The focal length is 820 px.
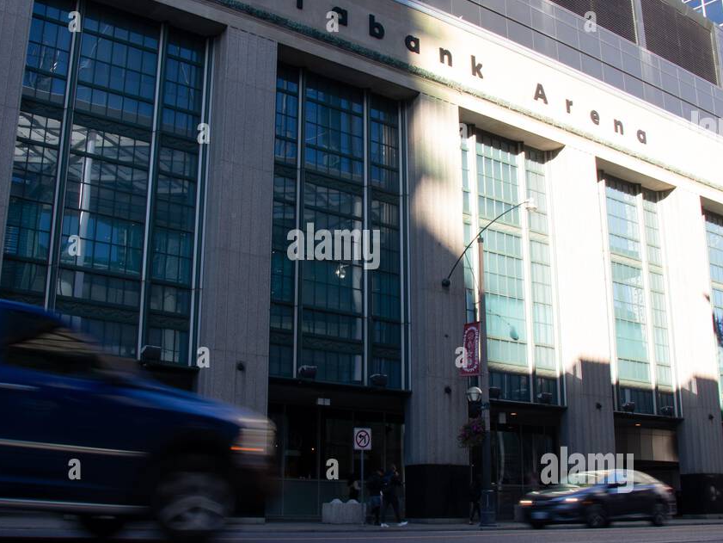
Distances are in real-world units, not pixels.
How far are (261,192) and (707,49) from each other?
106ft

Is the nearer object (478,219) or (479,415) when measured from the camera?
(479,415)

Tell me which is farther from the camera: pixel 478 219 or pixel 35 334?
pixel 478 219

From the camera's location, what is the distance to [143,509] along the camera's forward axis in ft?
27.3

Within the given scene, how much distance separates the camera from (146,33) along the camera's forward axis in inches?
1002

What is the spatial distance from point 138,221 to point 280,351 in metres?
5.88

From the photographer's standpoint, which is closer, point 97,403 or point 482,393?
point 97,403

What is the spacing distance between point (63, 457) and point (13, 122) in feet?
52.2

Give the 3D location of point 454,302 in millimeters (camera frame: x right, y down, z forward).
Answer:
(3275, 1101, 29005)

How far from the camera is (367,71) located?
29145 millimetres

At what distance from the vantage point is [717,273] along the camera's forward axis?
42185 mm

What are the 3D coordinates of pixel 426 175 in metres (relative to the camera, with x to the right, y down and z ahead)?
(2.37, -3.50, 29.92)

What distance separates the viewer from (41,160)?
22270 mm

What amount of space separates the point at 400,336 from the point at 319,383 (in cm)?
402

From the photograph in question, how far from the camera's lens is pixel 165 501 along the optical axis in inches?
333

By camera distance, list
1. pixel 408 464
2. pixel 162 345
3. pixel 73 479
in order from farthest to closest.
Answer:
pixel 408 464 > pixel 162 345 > pixel 73 479

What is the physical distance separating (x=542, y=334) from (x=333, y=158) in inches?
444

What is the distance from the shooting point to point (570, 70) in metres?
36.4

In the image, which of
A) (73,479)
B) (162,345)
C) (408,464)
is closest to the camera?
(73,479)

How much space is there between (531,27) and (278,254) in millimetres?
17588

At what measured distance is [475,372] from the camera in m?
25.6

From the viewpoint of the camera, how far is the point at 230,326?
23.7 m

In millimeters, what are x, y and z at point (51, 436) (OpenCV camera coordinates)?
(-3070, 1633, 7948)
